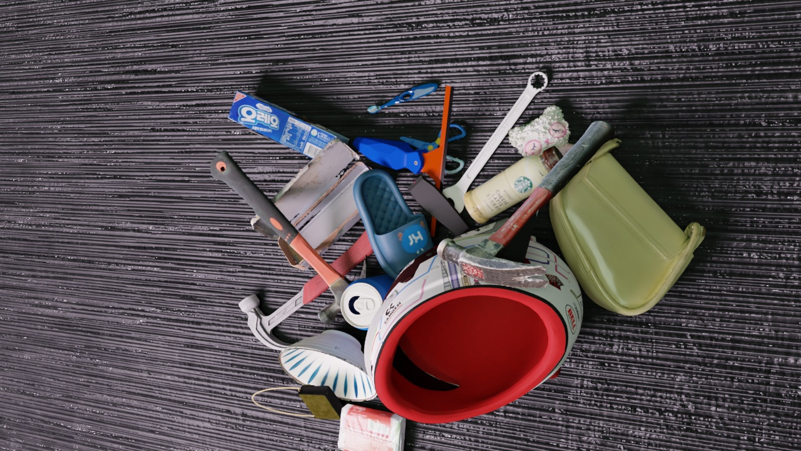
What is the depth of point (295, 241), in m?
0.941
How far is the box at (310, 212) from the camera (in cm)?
98.3
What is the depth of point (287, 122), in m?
1.008
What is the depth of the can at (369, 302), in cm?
92.8
